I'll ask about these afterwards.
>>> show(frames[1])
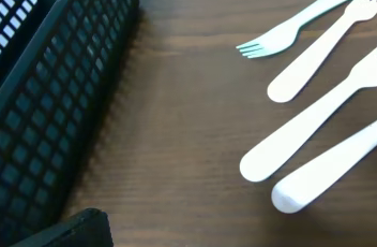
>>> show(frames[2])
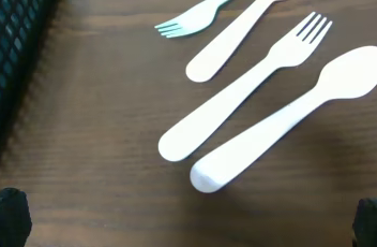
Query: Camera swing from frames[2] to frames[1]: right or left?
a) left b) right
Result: a
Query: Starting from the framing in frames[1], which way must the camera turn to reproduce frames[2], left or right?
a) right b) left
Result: a
